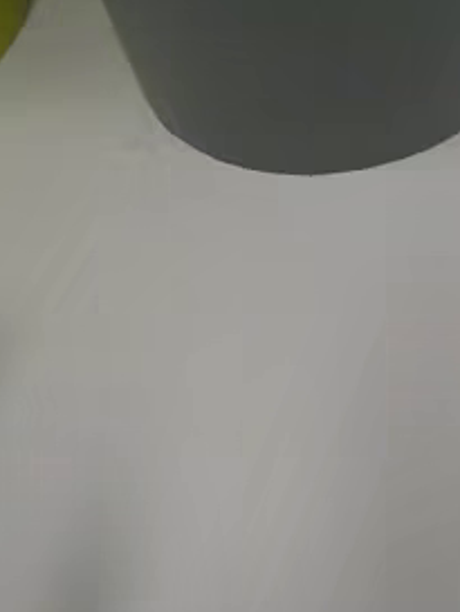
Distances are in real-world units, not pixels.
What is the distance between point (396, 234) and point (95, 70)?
15.5cm

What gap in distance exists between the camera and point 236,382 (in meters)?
0.27

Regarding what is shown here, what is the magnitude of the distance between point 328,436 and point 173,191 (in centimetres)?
11.5

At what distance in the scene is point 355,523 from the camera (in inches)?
9.44

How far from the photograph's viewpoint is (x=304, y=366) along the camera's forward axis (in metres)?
0.27

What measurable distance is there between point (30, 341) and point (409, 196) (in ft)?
0.45

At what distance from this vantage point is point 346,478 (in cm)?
24.8

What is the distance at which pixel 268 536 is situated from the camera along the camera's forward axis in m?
0.24

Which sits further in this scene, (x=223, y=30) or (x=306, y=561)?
(x=223, y=30)

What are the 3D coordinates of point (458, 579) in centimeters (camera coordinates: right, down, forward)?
(5.9, 7.0, 22.7)

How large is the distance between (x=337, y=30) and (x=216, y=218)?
8.0 cm

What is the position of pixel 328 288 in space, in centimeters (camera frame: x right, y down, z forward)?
(3.2, -0.6, 28.8)

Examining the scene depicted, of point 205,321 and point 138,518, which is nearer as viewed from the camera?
point 138,518

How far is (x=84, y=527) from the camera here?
25.0 centimetres

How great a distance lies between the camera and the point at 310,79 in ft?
0.92

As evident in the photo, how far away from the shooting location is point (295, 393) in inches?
10.50

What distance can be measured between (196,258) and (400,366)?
0.08 meters

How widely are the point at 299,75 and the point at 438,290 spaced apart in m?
0.08

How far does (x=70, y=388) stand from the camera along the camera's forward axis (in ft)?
0.92

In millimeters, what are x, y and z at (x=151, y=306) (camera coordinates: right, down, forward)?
(-26, 0, 294)
